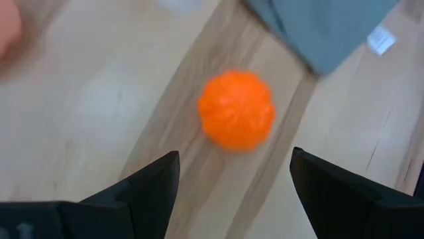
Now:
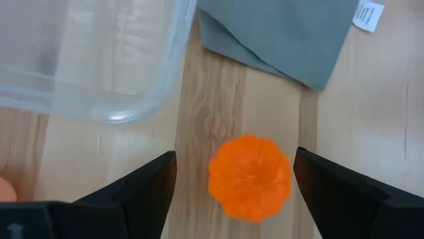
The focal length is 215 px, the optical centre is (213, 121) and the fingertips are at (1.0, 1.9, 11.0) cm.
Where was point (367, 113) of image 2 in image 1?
[351, 115]
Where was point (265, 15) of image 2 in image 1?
out of view
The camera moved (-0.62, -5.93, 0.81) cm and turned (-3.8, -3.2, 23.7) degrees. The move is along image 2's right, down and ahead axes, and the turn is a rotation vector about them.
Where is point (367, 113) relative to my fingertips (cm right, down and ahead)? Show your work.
Same point in image 1: (351, 115)
Lens distortion: small
Corrected for the turn = (351, 115) rotated by (3.8, 3.2, -23.7) degrees = (352, 40)
Disparity in y = 40 - 113 = -73 px
Pixels from centre = 40 - 121 = -81 px
Depth = (focal length * move down - pixels from centre * move ahead) / disparity = (215 * (-5.93) - (-81) * 0.81) / (-73) = (-1274.95 - (-65.61)) / (-73) = -1209.34 / (-73) = 16.6 cm
Right of the camera = (x - centre x) * depth / focal length = (367 - 213) * 16.6 / 215 = 11.9 cm
Down from the camera = (y - centre y) * depth / focal length = (113 - 121) * 16.6 / 215 = -0.6 cm
Offset = (right, down, depth) - fingertips = (11.9, -0.6, 16.6) - (1.0, 1.9, 11.0) = (10.9, -2.5, 5.6) cm
If I closed now, would that point be between the fingertips? no
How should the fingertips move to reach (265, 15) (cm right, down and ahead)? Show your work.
Same point in image 1: out of view, so can't triangulate
Depth: about 15.4 cm
Right of the camera = (x - centre x) * depth / focal length = (265 - 213) * 15.4 / 215 = 3.7 cm
Down from the camera = (y - centre y) * depth / focal length = (15 - 121) * 15.4 / 215 = -7.6 cm
Offset = (right, down, depth) - fingertips = (3.7, -7.6, 15.4) - (1.0, 1.9, 11.0) = (2.7, -9.5, 4.4) cm
If I closed now, would that point be between the fingertips? no
